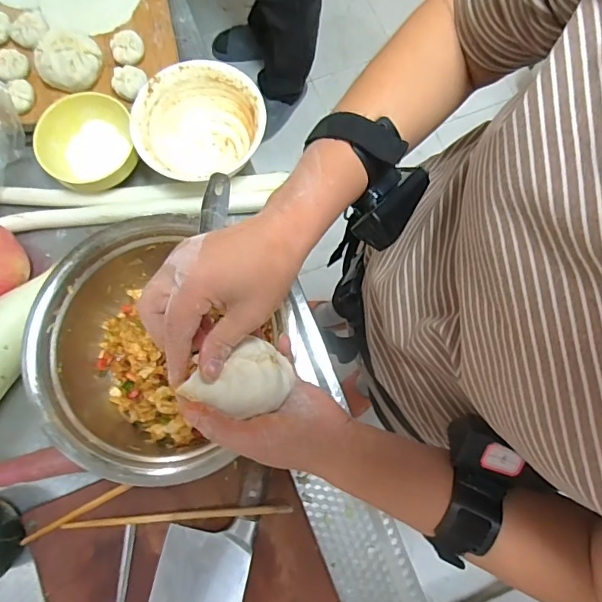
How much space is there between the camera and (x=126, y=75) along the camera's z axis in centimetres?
56.2

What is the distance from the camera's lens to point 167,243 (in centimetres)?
49.1

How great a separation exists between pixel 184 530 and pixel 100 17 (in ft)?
2.232

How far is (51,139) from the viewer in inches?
21.93

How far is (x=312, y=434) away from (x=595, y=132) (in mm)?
232

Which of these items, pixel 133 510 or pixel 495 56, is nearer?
pixel 495 56

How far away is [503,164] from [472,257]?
0.188 feet

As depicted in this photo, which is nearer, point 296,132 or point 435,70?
point 435,70

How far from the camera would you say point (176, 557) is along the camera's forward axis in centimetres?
45.9

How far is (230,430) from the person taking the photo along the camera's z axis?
295 mm

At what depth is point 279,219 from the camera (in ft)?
0.967

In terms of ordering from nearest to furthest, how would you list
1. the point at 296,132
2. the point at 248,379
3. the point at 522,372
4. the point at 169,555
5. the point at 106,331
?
the point at 522,372 < the point at 248,379 < the point at 169,555 < the point at 106,331 < the point at 296,132

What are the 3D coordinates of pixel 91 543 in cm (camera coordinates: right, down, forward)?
(-21.2, 24.6, 46.6)

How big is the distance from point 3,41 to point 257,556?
2.292 ft

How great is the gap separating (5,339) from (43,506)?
0.180m

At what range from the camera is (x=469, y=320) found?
0.925 ft

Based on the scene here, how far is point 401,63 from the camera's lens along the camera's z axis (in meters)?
0.317

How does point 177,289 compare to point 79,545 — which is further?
point 79,545

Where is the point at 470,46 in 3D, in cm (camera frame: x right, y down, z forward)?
(11.8, -17.7, 32.1)

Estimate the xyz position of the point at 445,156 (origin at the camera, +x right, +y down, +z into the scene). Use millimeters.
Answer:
(132, -132, 422)

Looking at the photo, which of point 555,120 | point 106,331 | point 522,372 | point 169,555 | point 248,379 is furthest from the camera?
point 106,331

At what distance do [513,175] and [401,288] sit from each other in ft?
0.436

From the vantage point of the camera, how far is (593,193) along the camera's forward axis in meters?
0.206
